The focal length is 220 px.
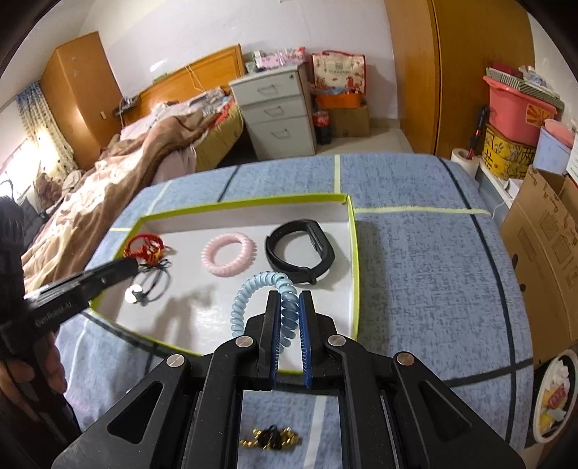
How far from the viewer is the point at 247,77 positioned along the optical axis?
0.949 meters

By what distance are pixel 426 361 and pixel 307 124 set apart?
1.280m

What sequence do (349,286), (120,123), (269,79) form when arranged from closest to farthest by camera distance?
(349,286) → (269,79) → (120,123)

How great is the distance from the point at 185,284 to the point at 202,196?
149mm

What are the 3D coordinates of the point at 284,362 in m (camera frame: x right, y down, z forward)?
(-0.002, 0.084, 0.140)

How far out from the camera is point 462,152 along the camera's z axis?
66.8cm

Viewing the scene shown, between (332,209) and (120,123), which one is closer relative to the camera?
(332,209)

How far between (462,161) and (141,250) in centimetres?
102.2

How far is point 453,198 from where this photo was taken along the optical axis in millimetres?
197

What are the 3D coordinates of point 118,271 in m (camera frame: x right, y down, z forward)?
(-0.142, 0.024, 0.146)

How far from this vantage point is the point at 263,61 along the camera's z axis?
3.599 feet

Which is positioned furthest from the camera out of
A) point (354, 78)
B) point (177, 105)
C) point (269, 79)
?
point (177, 105)

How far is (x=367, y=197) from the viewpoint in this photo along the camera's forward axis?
22.8 cm

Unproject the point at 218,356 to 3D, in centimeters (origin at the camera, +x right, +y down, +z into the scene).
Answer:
(-2.4, 4.0, 6.7)

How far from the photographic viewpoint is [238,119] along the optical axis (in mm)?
1127

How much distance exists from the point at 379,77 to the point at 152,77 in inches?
75.18

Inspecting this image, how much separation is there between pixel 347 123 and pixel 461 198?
1336 mm

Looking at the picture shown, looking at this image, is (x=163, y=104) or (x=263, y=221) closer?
(x=263, y=221)

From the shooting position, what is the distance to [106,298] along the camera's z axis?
199mm

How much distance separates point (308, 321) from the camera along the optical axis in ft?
0.296

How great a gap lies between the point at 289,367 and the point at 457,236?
188mm

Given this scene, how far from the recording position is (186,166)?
2.599 feet

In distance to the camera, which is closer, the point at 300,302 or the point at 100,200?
the point at 300,302
